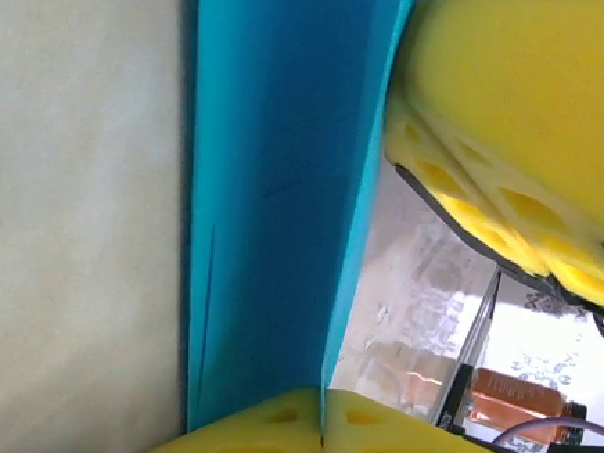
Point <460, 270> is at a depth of 31 cm.
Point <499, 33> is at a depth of 7 cm.
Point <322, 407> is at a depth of 8 cm.
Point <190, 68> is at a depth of 6 cm.
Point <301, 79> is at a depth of 7 cm.
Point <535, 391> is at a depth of 53 cm.
